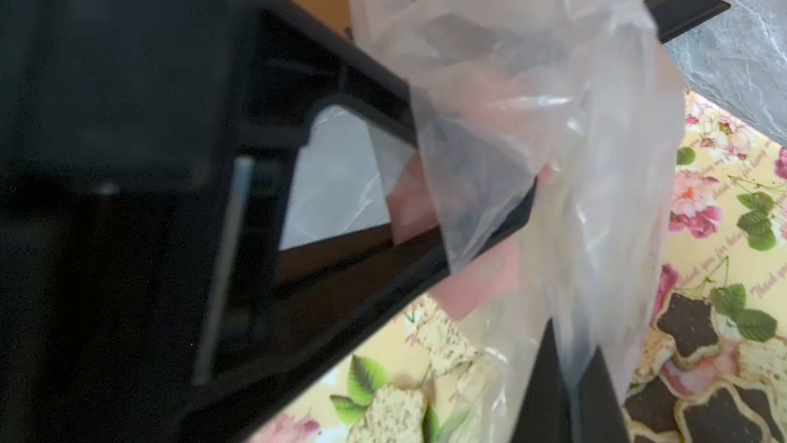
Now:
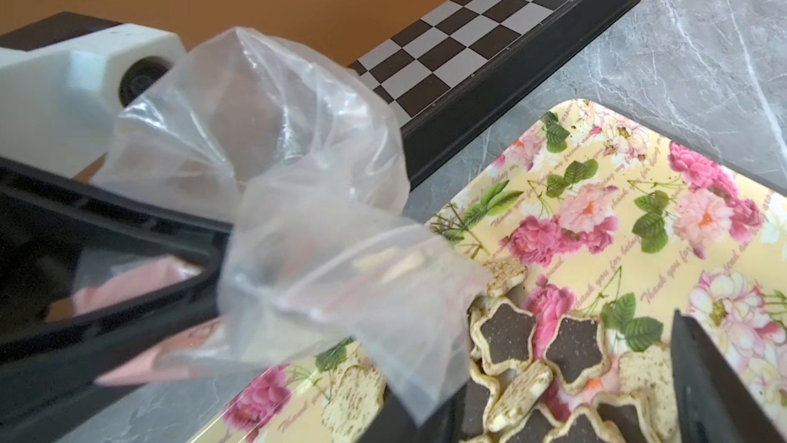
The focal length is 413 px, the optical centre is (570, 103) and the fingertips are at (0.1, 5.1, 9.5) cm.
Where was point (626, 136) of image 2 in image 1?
[727, 132]
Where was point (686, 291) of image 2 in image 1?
out of view
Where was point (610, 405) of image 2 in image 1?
[739, 387]
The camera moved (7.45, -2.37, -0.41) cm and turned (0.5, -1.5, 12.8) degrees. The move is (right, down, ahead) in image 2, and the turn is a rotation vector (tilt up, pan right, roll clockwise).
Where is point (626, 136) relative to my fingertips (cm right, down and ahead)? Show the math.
Match in image 1: (727, 132)
Lens distortion: small
Corrected for the turn = (727, 132) rotated by (-0.5, 1.5, -12.8) degrees = (742, 99)
Disparity in x = 742 − 626 = 116 px
Pixels from centre = 742 − 570 = 172 px
Depth = (focal length × move right − pixels from centre × move ahead) ÷ disparity = (413 × 7.45 − 172 × (-0.41)) ÷ 116 = (3076.85 − (-70.52)) ÷ 116 = 3147.37 ÷ 116 = 27.1 cm
Right of the camera ≈ 3.7 cm
Down from the camera ≈ 2.0 cm
Offset = (right, down, depth) − fingertips = (3.7, 2.0, 27.1) − (0.1, 5.1, 9.5) = (3.6, -3.1, 17.6) cm
Would closing now pinch that exact spot? no
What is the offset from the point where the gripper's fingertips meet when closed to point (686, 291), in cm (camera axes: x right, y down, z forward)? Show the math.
Match in image 1: out of view, so can't triangulate
Depth by eye ≈ 19.5 cm
Right of the camera ≈ 5.5 cm
Down from the camera ≈ 8.3 cm
Offset = (right, down, depth) − fingertips = (5.5, 8.3, 19.5) − (0.1, 5.1, 9.5) = (5.4, 3.2, 10.0) cm
Would closing now pinch that exact spot? no
